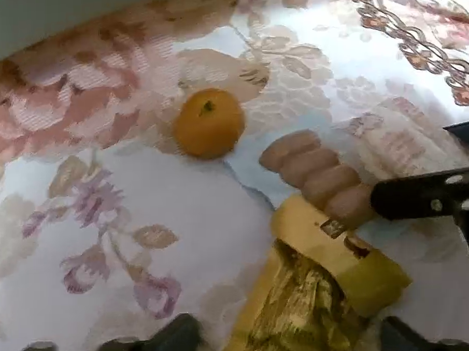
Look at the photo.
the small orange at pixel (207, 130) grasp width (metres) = 0.033
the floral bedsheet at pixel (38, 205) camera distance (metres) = 0.168
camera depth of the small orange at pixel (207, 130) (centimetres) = 18.3
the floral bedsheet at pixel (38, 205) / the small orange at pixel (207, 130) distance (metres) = 0.096
